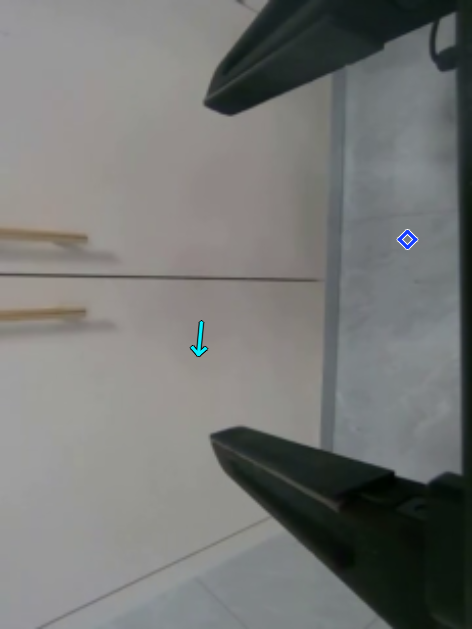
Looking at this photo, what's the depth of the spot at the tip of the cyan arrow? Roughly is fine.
594 mm.
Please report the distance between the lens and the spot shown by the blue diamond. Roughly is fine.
748 mm.
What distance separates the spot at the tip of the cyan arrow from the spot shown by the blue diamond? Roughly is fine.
436 mm.
